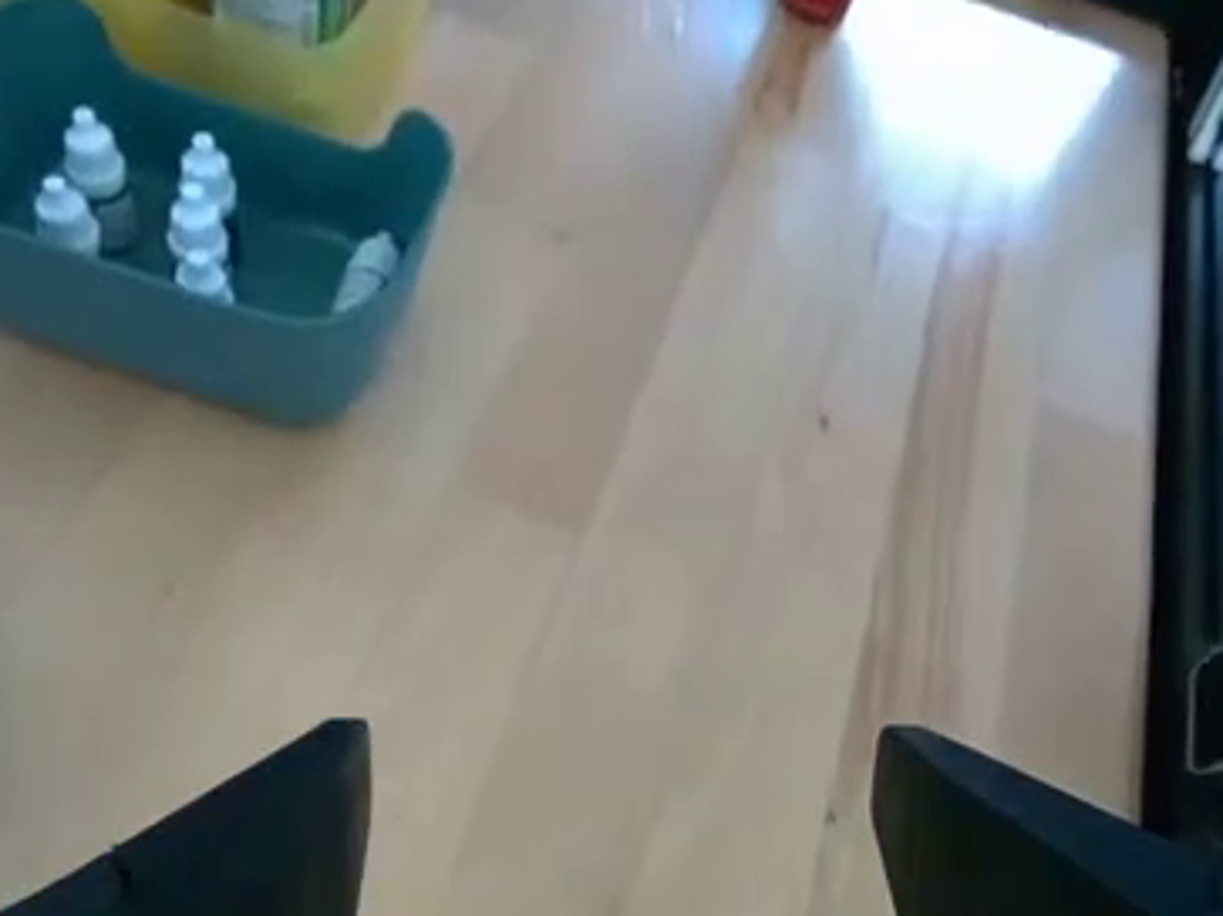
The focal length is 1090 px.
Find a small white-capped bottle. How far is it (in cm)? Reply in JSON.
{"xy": [92, 149], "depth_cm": 33.8}
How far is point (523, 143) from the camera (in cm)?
43.6
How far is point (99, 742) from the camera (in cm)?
28.9
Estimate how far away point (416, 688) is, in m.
0.311
